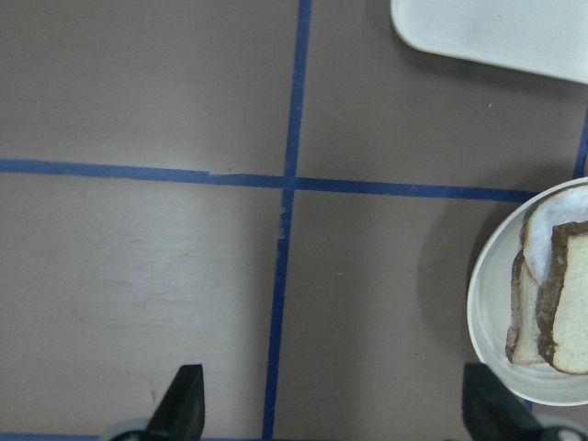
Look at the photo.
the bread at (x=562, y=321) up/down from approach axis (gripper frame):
Down by 40 mm
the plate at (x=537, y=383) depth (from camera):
374 mm
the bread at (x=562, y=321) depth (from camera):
336 mm
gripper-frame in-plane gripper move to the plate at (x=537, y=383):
Right by 199 mm / down by 108 mm
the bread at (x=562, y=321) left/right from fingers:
Right by 197 mm
